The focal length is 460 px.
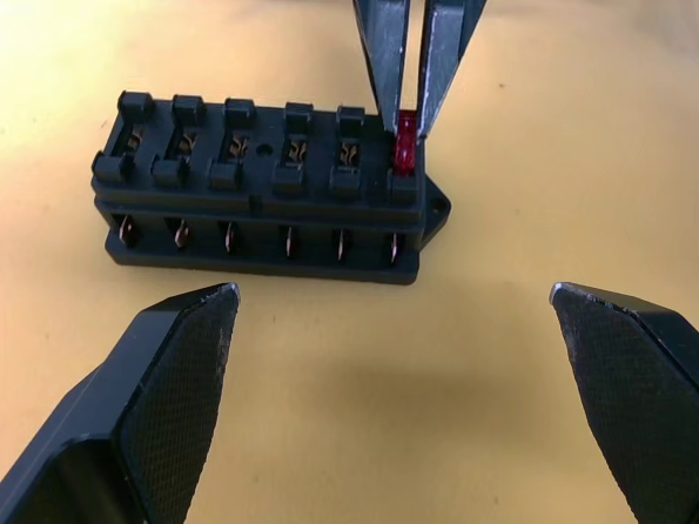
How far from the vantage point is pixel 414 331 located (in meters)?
0.139

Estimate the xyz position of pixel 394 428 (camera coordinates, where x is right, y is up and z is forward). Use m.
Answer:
(0.012, -0.045, 0.125)

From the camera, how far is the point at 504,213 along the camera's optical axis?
0.159m

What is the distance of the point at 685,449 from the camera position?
0.205ft

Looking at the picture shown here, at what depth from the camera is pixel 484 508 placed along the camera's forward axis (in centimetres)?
11.4

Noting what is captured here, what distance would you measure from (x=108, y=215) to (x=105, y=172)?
1.5 centimetres

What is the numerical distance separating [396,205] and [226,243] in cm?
5.2

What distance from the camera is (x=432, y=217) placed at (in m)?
0.151

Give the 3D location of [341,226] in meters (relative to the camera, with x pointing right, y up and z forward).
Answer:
(-0.002, 0.010, 0.129)

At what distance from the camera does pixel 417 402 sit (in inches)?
5.03

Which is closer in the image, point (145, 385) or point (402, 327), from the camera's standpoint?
point (145, 385)

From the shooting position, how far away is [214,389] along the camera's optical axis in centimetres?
8.6

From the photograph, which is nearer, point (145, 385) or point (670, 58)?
point (145, 385)

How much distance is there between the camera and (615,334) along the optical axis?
0.080 metres

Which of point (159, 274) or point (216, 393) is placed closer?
point (216, 393)

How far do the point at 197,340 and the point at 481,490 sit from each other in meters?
0.082

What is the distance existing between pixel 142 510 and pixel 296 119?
0.346 feet

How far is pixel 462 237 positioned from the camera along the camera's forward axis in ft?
0.508

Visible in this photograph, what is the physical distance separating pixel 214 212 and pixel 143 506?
0.276ft

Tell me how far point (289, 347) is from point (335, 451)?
0.106 feet

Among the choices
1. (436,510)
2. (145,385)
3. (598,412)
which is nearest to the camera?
(145,385)

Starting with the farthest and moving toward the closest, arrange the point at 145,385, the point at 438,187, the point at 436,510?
the point at 438,187, the point at 436,510, the point at 145,385

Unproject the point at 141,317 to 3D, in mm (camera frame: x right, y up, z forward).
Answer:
(-33, -9, 74)
